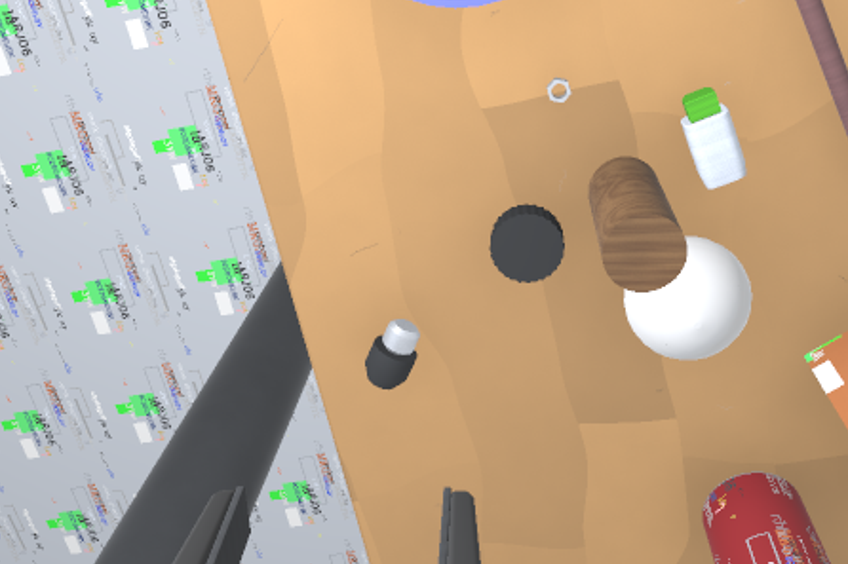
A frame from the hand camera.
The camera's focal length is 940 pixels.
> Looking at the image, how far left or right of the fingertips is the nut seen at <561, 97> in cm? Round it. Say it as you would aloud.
Right five centimetres.
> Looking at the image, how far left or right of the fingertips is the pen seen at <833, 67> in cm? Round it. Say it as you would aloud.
Right seventeen centimetres.
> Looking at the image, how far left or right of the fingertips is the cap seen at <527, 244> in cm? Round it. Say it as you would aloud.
Right four centimetres.
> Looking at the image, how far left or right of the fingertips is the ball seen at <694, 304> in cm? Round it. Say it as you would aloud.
Right eleven centimetres.
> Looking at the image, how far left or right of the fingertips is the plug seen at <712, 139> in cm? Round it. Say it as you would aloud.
Right twelve centimetres.
